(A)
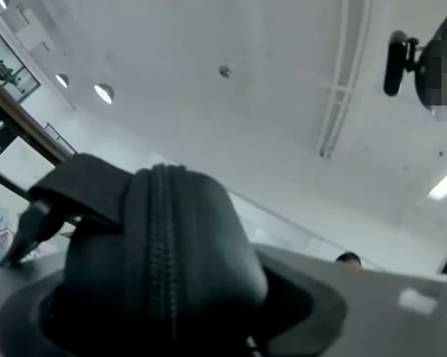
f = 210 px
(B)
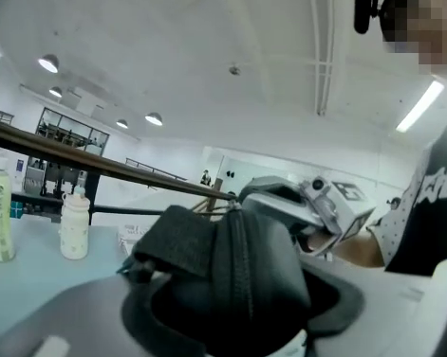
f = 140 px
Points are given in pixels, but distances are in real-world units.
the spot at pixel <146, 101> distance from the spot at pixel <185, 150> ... 2.54m
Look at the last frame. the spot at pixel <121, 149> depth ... 6.39m
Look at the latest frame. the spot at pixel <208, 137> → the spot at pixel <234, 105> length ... 1.28m
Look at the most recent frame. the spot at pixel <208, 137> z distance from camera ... 4.39m
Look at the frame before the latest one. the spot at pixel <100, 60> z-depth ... 4.44m
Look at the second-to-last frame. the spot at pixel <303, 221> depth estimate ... 3.40m
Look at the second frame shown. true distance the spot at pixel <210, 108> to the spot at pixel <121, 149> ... 5.04m
